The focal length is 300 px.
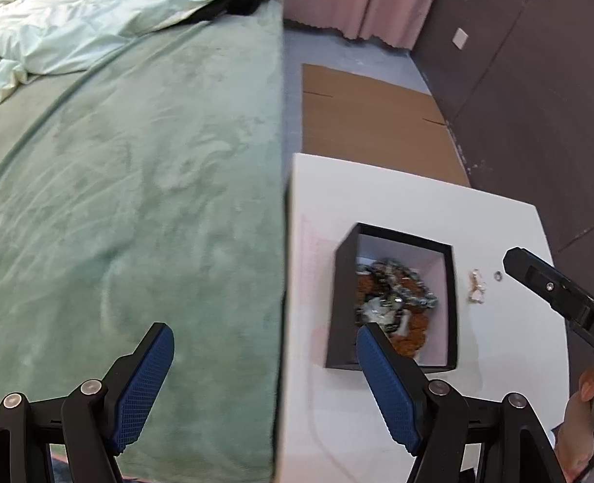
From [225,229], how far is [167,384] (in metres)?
0.156

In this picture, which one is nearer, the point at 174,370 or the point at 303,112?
the point at 174,370

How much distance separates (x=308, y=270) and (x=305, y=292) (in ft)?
0.072

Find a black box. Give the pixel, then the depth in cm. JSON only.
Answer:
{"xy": [341, 298], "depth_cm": 24.4}

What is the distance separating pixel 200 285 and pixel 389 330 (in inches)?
6.60

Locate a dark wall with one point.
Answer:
(553, 79)

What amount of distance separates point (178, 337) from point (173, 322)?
14 mm

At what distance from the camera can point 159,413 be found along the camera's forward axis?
0.650ft

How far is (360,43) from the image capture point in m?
1.405

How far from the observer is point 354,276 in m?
0.227

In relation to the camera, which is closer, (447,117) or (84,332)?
(84,332)

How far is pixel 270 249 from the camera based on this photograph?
0.289 m

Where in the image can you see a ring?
[498,275]

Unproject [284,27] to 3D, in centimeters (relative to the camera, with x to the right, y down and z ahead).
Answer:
(-3.3, -117.2, 134.3)

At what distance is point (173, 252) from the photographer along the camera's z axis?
0.264 m

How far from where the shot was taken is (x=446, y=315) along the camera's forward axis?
238 mm

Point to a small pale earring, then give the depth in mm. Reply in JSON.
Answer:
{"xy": [476, 286], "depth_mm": 312}

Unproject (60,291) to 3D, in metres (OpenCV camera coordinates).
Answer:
(-0.226, 0.048, 0.218)

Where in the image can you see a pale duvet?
(43, 35)

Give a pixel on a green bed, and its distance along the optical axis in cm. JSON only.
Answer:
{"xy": [91, 201], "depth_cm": 26.6}

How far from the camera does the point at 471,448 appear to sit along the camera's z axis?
22.5cm

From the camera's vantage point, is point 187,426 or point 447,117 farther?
point 447,117

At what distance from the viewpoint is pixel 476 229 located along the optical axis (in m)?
0.352
